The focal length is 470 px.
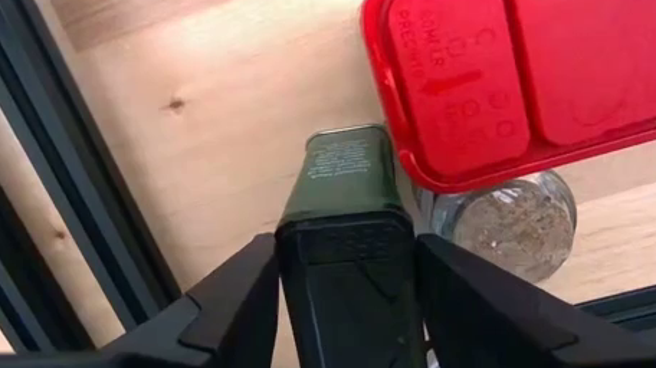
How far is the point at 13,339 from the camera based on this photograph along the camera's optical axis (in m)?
0.200

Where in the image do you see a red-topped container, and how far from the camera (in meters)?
[570,39], 0.089 meters

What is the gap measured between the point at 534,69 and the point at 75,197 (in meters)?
0.167

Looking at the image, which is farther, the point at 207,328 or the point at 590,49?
the point at 590,49

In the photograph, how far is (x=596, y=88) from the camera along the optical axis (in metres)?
0.091

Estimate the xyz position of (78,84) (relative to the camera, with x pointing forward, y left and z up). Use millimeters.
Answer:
(179, 100, 40)

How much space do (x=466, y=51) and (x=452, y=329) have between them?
5.2 centimetres

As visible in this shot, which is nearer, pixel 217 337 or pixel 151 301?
pixel 217 337

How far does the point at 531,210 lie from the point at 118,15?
15.6 cm

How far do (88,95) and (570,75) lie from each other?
169mm

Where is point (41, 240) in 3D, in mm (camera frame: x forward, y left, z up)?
(203, 130, -26)

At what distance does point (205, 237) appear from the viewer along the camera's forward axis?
0.654 feet

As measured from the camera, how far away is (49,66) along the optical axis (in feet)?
0.555

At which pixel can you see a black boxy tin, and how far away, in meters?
[343,183], 0.120 meters

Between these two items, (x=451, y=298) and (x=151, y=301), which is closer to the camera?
(x=451, y=298)

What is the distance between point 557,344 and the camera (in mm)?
58

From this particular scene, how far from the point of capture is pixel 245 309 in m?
0.074

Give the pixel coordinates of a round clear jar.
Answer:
[505,214]

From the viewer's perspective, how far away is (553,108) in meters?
0.093

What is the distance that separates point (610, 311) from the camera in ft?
0.653
